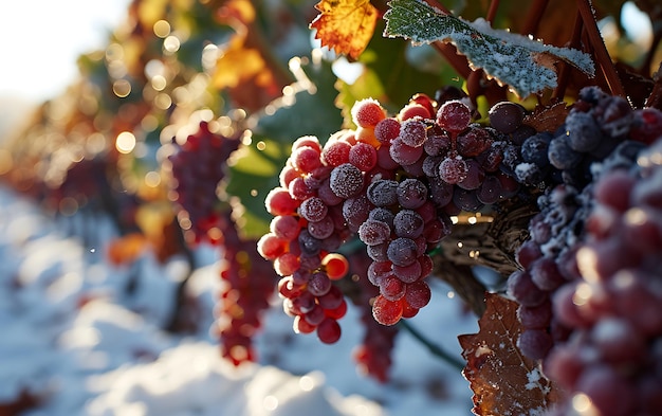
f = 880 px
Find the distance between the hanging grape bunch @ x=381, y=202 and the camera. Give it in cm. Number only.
46.7
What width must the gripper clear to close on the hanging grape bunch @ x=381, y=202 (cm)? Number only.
10.2
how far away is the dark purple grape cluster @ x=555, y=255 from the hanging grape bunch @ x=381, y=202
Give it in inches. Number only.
4.1
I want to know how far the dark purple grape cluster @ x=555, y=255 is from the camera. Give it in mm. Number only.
398
